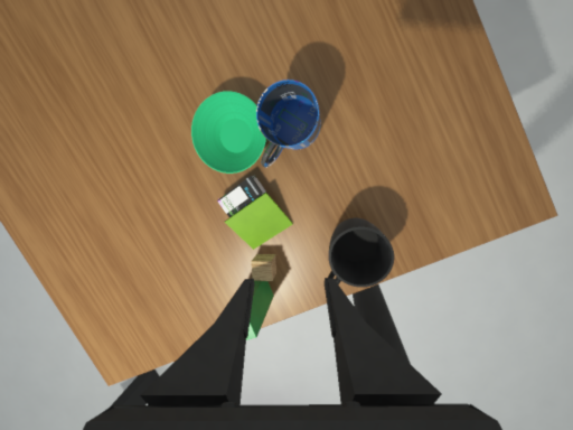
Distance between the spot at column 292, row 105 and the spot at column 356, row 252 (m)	0.271 m
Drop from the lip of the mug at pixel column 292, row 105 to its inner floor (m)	0.095 m
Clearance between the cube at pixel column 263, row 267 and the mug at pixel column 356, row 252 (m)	0.091 m
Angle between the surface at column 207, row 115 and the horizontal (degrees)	48 degrees
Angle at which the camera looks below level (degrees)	75 degrees
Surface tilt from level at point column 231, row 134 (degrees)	0 degrees
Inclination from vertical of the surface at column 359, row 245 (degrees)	90 degrees
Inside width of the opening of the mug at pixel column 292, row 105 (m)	0.079 m
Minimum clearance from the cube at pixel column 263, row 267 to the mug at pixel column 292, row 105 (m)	0.162 m
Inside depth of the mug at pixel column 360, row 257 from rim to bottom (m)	0.081 m
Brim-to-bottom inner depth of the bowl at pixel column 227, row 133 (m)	0.035 m
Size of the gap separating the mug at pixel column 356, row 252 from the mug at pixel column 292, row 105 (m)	0.136 m
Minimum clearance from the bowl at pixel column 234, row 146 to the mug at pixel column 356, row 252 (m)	0.169 m
